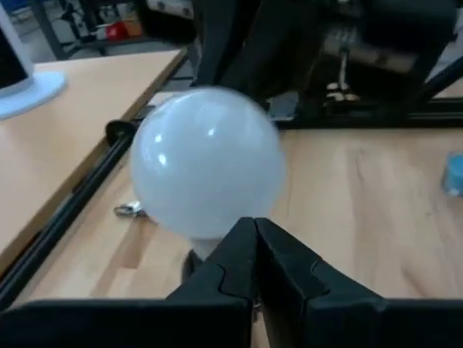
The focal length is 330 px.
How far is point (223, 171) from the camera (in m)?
0.11
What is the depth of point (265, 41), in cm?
16.6
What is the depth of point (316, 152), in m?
0.56
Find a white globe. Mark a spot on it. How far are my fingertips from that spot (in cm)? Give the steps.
Where the fingertips would meet: pixel (254, 231), depth ~ 11.0 cm
White globe: pixel (208, 164), depth ~ 11.0 cm
Forward = object depth - fingertip depth = 11.0 - 11.0 = 0.0 cm
Right of the fingertips ~ -1.5 cm
Down from the fingertips ~ -2.2 cm
Straight-line distance = sqrt(forward**2 + right**2 + down**2) = sqrt(0.0**2 + (-1.5)**2 + (-2.2)**2) = 2.7 cm
